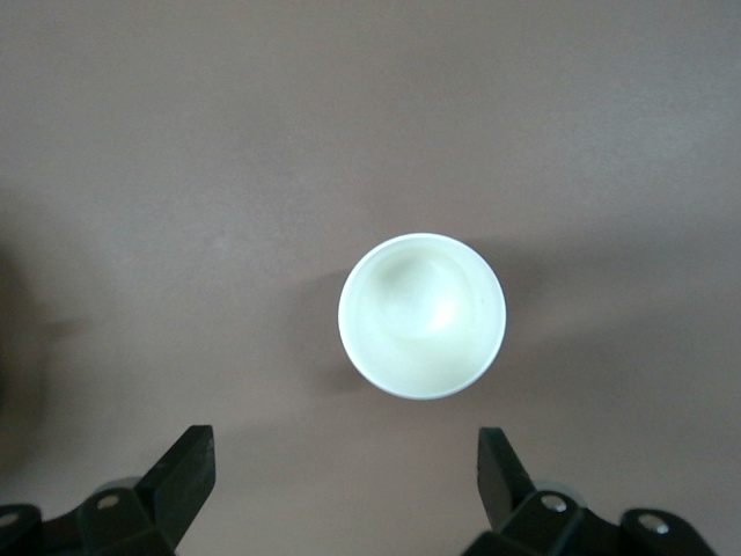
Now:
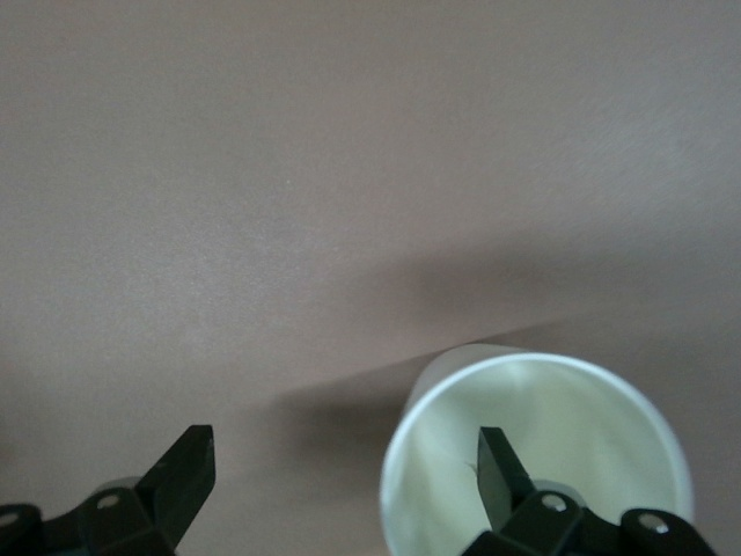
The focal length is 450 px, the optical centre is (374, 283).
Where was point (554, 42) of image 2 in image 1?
[478, 43]
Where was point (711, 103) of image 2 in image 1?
[584, 91]
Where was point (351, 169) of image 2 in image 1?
[334, 129]
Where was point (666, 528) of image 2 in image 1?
on the gripper
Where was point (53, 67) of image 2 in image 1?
[123, 48]
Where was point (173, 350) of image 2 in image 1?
[206, 253]
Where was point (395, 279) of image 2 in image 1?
[362, 207]
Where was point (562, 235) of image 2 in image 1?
[478, 180]
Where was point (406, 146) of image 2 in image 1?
[373, 114]
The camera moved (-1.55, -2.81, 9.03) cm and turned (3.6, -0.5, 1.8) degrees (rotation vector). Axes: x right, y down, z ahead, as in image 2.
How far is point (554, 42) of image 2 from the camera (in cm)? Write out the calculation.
Same point in image 1: (478, 43)
Lens distortion: small
With the camera's turn undone = (478, 43) rotated by (-3.6, 0.5, -1.8) degrees = (472, 75)
Disparity in x = 472 - 554 = -82 px
Pixels from centre = 472 - 374 = 98 px
Depth = (focal length × move right - pixels from centre × move ahead) / disparity = (450 × (-1.55) - 98 × 9.03) / (-82) = (-697.5 - 884.94) / (-82) = -1582.44 / (-82) = 19.3 cm
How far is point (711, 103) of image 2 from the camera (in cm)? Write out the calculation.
Same point in image 1: (584, 91)
Lens distortion: small
With the camera's turn undone = (584, 91) rotated by (-3.6, 0.5, -1.8) degrees = (578, 117)
Disparity in x = 578 - 711 = -133 px
Pixels from centre = 578 - 374 = 204 px
Depth = (focal length × move right - pixels from centre × move ahead) / disparity = (450 × (-1.55) - 204 × 9.03) / (-133) = (-697.5 - 1842.12) / (-133) = -2539.62 / (-133) = 19.1 cm
